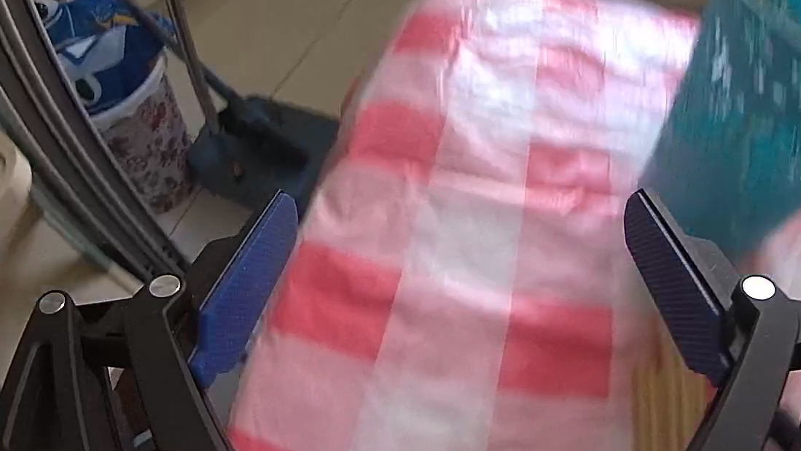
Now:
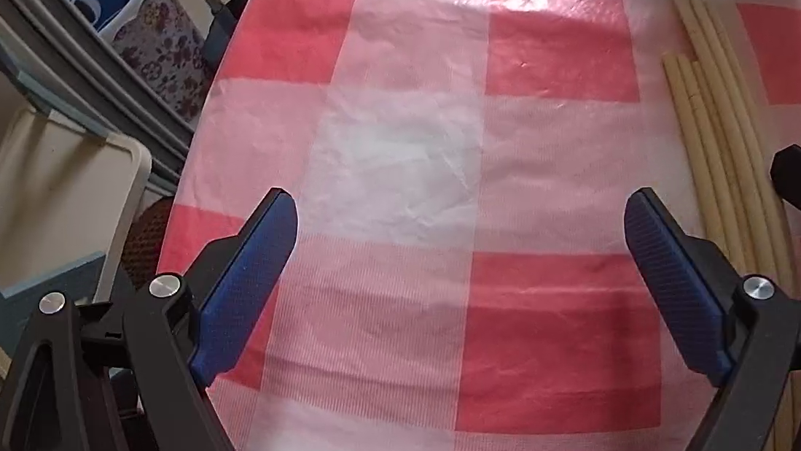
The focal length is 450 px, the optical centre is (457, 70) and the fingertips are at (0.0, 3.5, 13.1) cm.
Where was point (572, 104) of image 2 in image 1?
[558, 399]
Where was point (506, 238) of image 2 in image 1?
out of view
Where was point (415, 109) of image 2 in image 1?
[442, 394]
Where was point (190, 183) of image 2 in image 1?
[251, 415]
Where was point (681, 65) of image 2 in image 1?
[648, 375]
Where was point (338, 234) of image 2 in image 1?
out of view
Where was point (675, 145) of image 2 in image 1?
[627, 431]
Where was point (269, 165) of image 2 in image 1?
[321, 416]
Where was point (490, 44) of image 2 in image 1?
[504, 348]
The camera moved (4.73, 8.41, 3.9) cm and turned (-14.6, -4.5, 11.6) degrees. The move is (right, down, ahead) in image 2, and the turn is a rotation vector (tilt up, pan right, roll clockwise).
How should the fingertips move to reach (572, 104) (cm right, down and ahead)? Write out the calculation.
Match in image 1: (558, 399)
Lens distortion: too large to triangulate
Depth by eye ≈ 15.4 cm
Right of the camera = (x − centre x) × depth / focal length = (572 − 457) × 15.4 / 450 = 3.9 cm
Down from the camera = (y − centre y) × depth / focal length = (104 − 70) × 15.4 / 450 = 1.2 cm
Offset = (right, down, depth) − fingertips = (3.9, 1.2, 15.4) − (0.0, 3.5, 13.1) = (3.9, -2.3, 2.3) cm
Between the fingers? no
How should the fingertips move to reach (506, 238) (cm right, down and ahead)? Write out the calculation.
Match in image 1: out of view, so can't triangulate
Depth by eye ≈ 12.8 cm
Right of the camera ≈ 1.5 cm
Down from the camera ≈ 5.0 cm
Offset = (right, down, depth) − fingertips = (1.5, 5.0, 12.8) − (0.0, 3.5, 13.1) = (1.5, 1.5, -0.3) cm
Between the fingers? maybe
